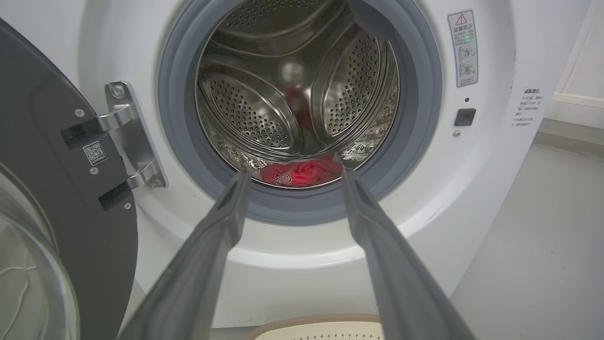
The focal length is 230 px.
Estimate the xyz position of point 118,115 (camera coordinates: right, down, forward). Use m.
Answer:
(-0.199, -0.054, 0.249)

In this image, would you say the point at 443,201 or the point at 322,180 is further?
the point at 322,180

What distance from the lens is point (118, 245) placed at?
0.863 ft

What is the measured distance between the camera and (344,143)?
730 millimetres

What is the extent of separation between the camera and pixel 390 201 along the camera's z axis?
1.186ft

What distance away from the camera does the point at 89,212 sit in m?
0.23

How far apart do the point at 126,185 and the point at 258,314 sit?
0.38 meters

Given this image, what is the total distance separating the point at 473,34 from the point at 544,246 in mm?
791

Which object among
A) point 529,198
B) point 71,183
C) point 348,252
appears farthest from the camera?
point 529,198

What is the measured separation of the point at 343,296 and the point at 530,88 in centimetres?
44.3

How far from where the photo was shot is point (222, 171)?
1.220ft

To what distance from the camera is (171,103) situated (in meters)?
0.27

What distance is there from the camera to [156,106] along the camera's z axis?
0.894 ft

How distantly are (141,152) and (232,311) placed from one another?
0.37m

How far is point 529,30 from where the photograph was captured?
0.736ft

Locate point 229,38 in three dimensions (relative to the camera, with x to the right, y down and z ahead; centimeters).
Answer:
(-17.4, -31.4, 56.8)

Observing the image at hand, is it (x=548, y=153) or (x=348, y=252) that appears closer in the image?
(x=348, y=252)

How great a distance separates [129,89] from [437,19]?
343 mm

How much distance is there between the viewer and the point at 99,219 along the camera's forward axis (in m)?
0.24

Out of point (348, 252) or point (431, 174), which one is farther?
point (348, 252)

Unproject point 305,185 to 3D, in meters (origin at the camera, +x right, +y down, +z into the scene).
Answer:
(0.010, 0.039, 0.443)

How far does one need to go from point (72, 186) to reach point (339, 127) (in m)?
0.63

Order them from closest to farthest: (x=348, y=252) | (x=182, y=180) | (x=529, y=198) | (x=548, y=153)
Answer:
1. (x=182, y=180)
2. (x=348, y=252)
3. (x=529, y=198)
4. (x=548, y=153)
